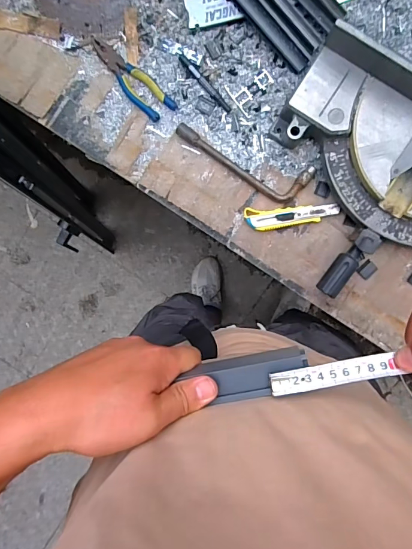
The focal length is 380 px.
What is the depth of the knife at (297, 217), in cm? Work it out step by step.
Opposite edges: (243, 217), (339, 212)
Physical size across the line of sight ≈ 17.7 cm
Apparent size = √((339 - 243)² + (217 - 212)²) = 96 px
Distance = focal length × physical size / apparent size = 380 × 17.7 / 96 = 70.1 cm
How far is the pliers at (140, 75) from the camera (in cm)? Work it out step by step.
Opposite edges: (100, 40), (170, 109)
Physical size across the line of sight ≈ 18.4 cm
Apparent size = √((170 - 100)² + (109 - 40)²) = 98 px
Distance = focal length × physical size / apparent size = 380 × 18.4 / 98 = 71.3 cm
